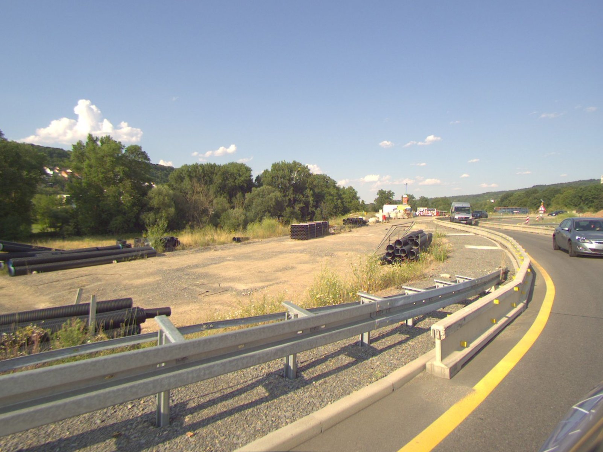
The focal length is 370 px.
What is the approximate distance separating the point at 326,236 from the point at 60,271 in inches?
716

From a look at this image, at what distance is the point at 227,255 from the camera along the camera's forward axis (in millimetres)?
19077

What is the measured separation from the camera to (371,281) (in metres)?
9.69

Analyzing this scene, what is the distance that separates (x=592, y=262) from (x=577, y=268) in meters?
1.79

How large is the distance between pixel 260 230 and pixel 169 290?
16.8 metres

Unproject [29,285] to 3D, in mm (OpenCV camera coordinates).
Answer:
(-9212, 1945, 12257)

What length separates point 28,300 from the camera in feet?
34.7

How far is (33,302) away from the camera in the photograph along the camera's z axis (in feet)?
33.9

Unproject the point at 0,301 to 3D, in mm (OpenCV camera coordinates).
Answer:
(-8512, 2058, 10192)

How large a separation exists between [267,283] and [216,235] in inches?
562

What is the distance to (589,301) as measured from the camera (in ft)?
24.1

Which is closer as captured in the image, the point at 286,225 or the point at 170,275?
the point at 170,275

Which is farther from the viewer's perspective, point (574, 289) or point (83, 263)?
point (83, 263)

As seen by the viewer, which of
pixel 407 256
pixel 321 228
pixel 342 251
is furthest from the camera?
pixel 321 228

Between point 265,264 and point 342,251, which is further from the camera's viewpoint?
point 342,251

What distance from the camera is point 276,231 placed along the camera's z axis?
1167 inches

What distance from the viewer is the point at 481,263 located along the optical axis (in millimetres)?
12628

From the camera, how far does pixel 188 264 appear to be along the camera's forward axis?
15867mm

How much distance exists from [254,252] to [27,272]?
10060mm

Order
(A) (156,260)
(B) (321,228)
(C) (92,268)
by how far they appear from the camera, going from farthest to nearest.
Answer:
(B) (321,228) > (A) (156,260) > (C) (92,268)

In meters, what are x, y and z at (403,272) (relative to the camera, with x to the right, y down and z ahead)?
(2.79, 1.24, 10.48)

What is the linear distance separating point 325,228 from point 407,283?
21.5 meters

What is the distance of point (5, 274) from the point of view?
14320 mm
